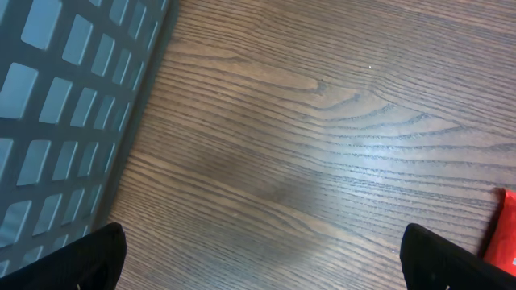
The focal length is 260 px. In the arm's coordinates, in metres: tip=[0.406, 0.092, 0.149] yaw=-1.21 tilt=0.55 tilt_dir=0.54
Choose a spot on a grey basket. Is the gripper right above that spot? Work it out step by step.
Grey basket: pixel (83, 45)
Going straight down, the gripper lands at: (275, 194)
Gap right in the image ≈ -0.107 m
Gap up in the image ≈ 0.096 m
Image right, in the arm's axes = (cos(yaw), sin(yaw)) = (cos(-1.21), sin(-1.21)) = (0.353, -0.936)
Image up, in the arm's axes = (-sin(yaw), cos(yaw)) = (0.936, 0.353)
Move = gap right × image right + gap up × image up = -0.107 × (0.353, -0.936) + 0.096 × (0.936, 0.353) = (0.052, 0.134) m
Goal = tip + move = (0.406, 0.092) + (0.052, 0.134) = (0.458, 0.226) m
Length of the move = √(0.052² + 0.134²) = 0.144 m
Lined up (within 0.02 m)? 0.144 ≥ 0.02, so no
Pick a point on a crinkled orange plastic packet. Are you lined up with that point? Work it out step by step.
Crinkled orange plastic packet: pixel (501, 254)
Going straight down, the gripper lands at: (275, 194)
Gap right in the image ≈ 0.184 m
Gap up in the image ≈ -0.044 m
Image right, in the arm's axes = (cos(yaw), sin(yaw)) = (cos(-1.21), sin(-1.21)) = (0.353, -0.936)
Image up, in the arm's axes = (-sin(yaw), cos(yaw)) = (0.936, 0.353)
Move = gap right × image right + gap up × image up = 0.184 × (0.353, -0.936) + (-0.044) × (0.936, 0.353) = (0.024, -0.188) m
Goal = tip + move = (0.406, 0.092) + (0.024, -0.188) = (0.430, -0.096) m
Length of the move = √(0.024² + (-0.188)²) = 0.190 m
Lined up (within 0.02 m)? 0.190 ≥ 0.02, so no
